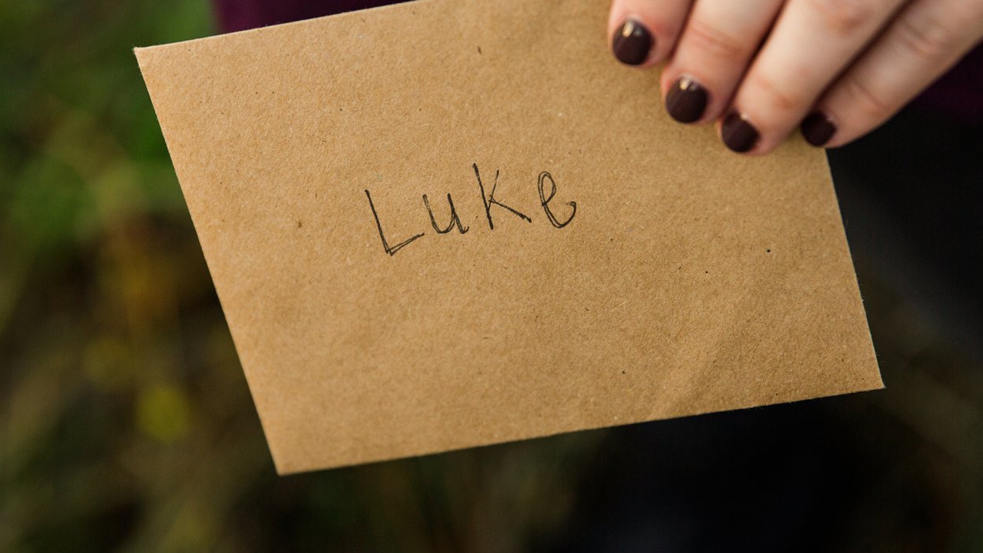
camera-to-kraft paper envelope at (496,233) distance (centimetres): 26.3
